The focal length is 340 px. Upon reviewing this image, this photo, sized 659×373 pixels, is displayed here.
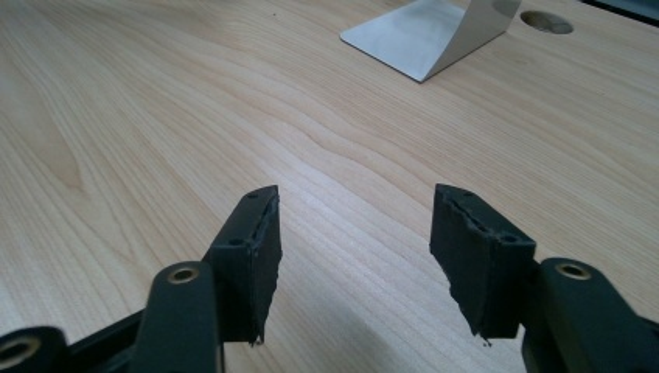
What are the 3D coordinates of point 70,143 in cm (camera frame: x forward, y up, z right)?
(18.0, 2.3, -13.8)

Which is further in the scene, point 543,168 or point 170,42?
point 170,42

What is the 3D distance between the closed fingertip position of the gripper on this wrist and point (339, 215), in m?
0.052

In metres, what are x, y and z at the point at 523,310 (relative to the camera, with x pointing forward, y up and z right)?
(0.071, -0.026, 0.041)

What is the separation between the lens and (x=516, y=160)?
19.8cm

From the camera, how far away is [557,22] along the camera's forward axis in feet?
1.066

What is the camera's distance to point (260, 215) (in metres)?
0.081

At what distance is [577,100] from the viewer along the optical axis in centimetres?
24.3

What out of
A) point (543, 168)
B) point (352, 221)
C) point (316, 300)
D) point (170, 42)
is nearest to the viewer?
point (316, 300)

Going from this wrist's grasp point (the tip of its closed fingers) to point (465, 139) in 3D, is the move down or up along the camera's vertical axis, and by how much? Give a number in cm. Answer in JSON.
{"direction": "up", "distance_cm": 3.5}

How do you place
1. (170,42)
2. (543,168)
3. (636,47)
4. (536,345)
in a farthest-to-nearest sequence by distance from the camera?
1. (636,47)
2. (170,42)
3. (543,168)
4. (536,345)

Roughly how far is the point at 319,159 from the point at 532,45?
235mm

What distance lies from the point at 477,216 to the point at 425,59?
0.687 ft

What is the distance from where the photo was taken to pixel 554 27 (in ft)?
1.042

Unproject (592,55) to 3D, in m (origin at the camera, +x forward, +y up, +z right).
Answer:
(0.288, 0.112, 0.226)

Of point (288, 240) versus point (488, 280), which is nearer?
point (488, 280)

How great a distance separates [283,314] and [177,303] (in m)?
0.081

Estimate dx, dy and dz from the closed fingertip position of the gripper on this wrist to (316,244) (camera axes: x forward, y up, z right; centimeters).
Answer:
(4.1, -2.0, -1.5)

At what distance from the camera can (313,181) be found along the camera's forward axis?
17.6 centimetres

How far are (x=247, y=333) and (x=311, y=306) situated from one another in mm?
66

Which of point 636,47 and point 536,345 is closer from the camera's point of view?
point 536,345

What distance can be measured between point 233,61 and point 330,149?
10.8 cm

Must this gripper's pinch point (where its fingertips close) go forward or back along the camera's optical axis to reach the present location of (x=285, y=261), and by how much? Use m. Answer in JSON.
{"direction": "forward", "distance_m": 0.034}

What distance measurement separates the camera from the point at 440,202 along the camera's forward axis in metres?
0.093

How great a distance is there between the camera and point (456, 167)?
0.191m

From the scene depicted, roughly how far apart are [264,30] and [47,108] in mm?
158

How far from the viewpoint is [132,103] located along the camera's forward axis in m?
0.204
